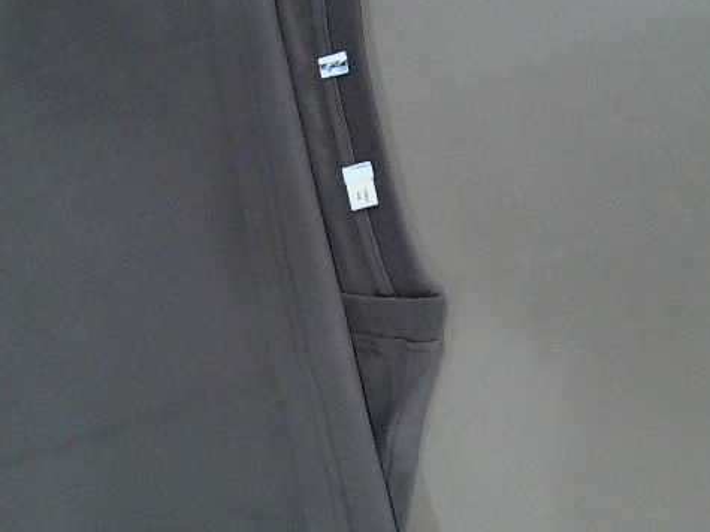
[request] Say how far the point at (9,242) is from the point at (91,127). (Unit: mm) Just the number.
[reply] 78
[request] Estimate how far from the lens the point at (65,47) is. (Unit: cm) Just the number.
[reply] 34.9
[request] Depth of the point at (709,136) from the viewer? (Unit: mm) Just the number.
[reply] 244
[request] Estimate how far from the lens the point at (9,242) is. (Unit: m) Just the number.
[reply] 0.369
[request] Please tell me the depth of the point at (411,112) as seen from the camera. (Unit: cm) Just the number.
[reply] 28.6
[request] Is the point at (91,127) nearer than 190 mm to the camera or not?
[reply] No.
